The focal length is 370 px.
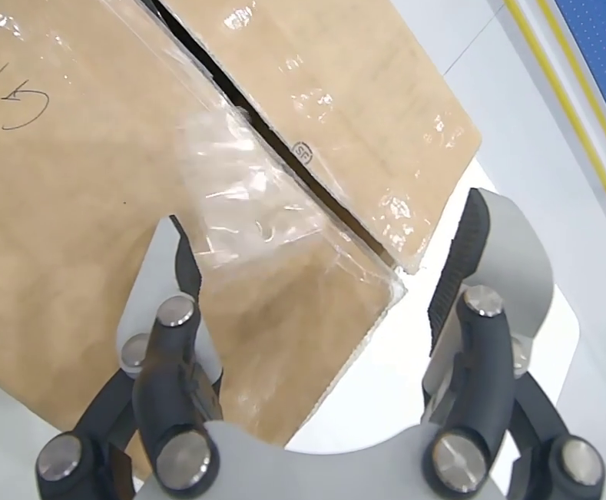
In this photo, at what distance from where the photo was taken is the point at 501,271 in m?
0.085

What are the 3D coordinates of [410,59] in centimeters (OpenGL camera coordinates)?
(6.0, 10.5, -19.1)

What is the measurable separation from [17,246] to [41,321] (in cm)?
2.4

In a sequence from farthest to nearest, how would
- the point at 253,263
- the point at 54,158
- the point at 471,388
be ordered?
the point at 253,263 → the point at 54,158 → the point at 471,388

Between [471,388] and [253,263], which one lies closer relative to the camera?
[471,388]

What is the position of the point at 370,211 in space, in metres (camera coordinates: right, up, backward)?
(0.031, 0.017, -0.172)

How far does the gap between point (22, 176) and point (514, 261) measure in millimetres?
142

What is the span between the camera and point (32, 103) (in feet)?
0.384

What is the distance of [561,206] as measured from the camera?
1633mm

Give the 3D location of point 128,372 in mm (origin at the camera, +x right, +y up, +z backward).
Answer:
(-39, -27, -93)

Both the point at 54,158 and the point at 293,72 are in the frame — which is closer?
the point at 54,158

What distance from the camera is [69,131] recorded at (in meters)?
0.122

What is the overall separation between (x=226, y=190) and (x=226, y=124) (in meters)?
0.025

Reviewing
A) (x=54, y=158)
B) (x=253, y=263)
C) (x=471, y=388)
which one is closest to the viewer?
(x=471, y=388)

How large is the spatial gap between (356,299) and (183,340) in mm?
95

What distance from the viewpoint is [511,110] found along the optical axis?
4.771ft

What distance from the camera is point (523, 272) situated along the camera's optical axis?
8.4 cm

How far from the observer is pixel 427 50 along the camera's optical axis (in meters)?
1.207

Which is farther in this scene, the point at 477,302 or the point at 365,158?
the point at 365,158

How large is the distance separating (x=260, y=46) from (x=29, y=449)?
285mm

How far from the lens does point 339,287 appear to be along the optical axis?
165mm

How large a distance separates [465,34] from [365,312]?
5.134ft

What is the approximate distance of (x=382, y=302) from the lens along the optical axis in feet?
0.570
